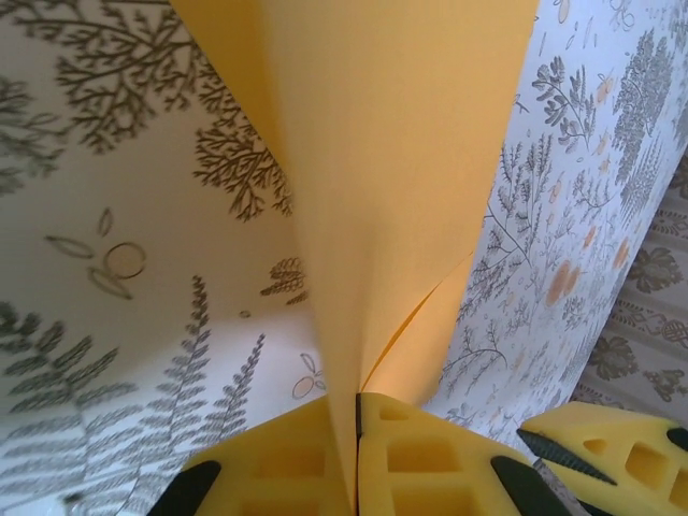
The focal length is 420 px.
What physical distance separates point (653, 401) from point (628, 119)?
458 mm

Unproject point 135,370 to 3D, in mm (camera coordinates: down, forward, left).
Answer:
(24, 89, 45)

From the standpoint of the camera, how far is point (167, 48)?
0.234 feet

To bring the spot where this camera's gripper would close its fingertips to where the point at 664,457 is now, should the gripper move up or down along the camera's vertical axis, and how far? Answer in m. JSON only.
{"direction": "down", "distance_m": 0.024}

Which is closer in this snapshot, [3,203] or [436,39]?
[3,203]

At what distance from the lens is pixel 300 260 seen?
0.369 ft

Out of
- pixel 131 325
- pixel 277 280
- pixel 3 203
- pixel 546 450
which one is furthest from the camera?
pixel 546 450

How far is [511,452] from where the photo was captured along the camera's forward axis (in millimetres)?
65

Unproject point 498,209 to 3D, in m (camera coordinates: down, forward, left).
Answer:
(-0.023, 0.192, -0.069)

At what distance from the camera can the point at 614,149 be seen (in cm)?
30.0

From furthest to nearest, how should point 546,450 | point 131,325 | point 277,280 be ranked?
point 546,450 → point 277,280 → point 131,325

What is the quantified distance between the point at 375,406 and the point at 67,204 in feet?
0.215

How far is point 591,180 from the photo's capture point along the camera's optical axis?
0.939 feet

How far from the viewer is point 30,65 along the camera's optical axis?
0.059 metres

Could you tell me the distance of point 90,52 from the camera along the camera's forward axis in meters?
0.064

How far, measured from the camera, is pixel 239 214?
0.307 feet

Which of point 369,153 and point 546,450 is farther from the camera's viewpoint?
point 546,450

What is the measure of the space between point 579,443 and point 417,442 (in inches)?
3.41

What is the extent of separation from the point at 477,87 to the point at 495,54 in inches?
0.54

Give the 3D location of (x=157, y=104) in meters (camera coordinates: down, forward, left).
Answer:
(-0.027, 0.073, 0.034)

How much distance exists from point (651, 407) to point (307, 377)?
63.8 cm

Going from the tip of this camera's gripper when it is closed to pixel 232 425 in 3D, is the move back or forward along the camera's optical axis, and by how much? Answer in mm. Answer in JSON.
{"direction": "forward", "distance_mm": 22}

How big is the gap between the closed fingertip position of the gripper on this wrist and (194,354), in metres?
0.040

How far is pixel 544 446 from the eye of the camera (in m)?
0.134

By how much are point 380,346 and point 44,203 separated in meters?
0.107

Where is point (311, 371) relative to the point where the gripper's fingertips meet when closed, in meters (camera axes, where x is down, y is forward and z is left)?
(0.002, 0.040, 0.013)

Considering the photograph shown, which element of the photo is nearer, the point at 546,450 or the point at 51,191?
the point at 51,191
